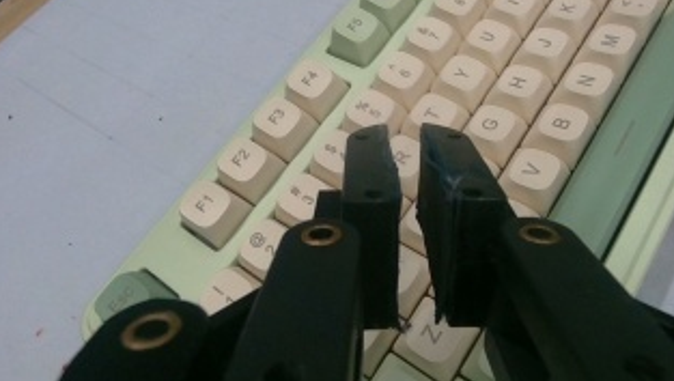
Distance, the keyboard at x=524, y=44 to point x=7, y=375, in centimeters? Approximately 23.3 centimeters
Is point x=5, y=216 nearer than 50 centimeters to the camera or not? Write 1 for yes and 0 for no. 1
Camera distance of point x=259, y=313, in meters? Approximately 0.062 meters
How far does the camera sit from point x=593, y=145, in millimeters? Approximately 136 millimeters
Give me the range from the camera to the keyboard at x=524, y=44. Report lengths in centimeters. Approximately 15.8 centimeters
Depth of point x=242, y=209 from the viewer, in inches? Approximately 6.2 inches
